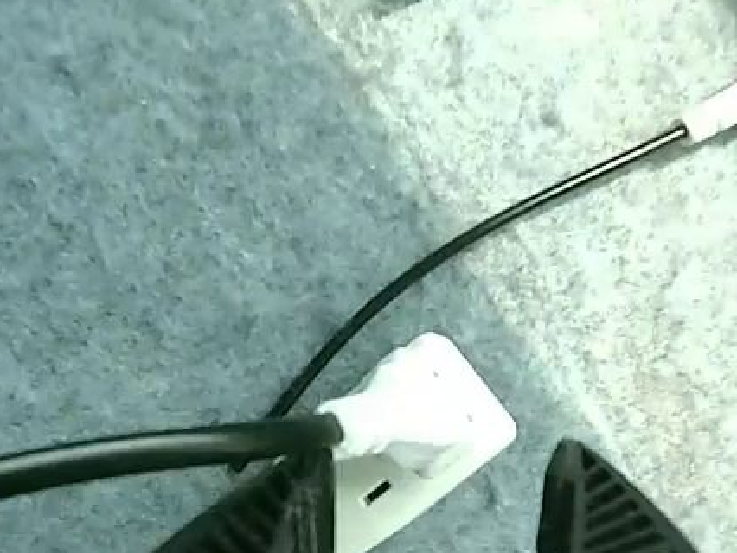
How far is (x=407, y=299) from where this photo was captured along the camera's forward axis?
0.184m

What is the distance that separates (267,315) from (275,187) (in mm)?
30

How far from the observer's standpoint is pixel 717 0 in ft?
0.606

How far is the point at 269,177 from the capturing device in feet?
0.587

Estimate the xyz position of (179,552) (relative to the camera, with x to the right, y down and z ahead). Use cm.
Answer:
(-2.4, 3.5, 9.7)

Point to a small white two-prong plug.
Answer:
(412, 438)

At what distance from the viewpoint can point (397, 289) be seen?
183mm

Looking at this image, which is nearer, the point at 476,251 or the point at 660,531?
the point at 660,531

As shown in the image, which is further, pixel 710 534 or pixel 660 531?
pixel 710 534

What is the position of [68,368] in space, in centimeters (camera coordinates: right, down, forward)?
(-6.8, 2.1, 17.9)

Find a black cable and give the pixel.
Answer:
[51,469]

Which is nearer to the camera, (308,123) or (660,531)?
(660,531)

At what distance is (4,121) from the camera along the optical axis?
17.2cm

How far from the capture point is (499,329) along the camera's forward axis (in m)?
0.187

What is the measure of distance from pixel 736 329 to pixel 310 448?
0.127 m

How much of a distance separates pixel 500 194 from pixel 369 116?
36 mm

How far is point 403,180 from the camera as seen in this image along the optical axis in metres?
0.182

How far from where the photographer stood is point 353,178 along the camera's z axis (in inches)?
7.11

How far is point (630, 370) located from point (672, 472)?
0.030 meters
